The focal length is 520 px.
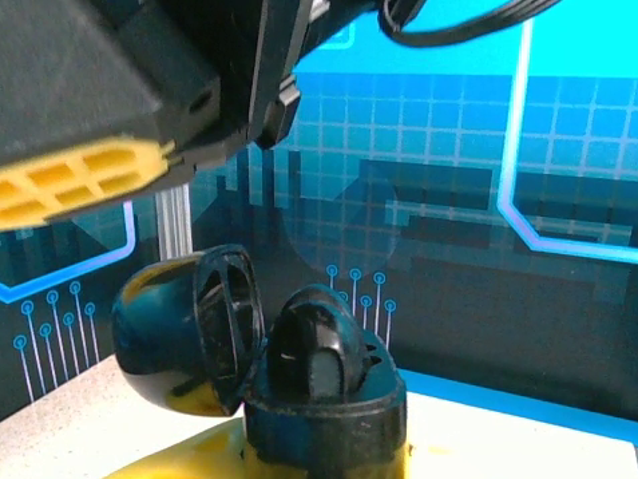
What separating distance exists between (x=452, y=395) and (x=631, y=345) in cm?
22.9

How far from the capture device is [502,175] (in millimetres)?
641

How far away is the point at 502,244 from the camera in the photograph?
26.03 inches

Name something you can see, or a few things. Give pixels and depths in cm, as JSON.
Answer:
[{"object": "black earbud", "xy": [324, 349], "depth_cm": 5.9}, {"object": "lid", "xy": [181, 329], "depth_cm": 6.4}, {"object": "black charging case", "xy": [324, 436], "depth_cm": 5.4}]

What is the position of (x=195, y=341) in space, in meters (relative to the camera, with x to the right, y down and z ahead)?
(-0.015, 0.013, 0.064)

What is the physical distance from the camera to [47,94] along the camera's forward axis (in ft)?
0.29

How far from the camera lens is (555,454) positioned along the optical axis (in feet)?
1.88

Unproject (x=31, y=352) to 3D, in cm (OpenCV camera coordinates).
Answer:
(-36.5, 14.3, 65.1)

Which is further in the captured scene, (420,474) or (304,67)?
(304,67)

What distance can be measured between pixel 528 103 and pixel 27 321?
26.08 inches

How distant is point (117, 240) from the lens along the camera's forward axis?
765mm

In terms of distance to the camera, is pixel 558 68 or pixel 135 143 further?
pixel 558 68

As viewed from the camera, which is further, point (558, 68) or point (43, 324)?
point (43, 324)

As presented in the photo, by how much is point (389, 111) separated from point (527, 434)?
1.416ft

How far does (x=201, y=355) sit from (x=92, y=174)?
0.06 meters

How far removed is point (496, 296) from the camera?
0.68 meters

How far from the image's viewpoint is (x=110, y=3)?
99 millimetres

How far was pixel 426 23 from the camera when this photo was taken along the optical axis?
637 millimetres
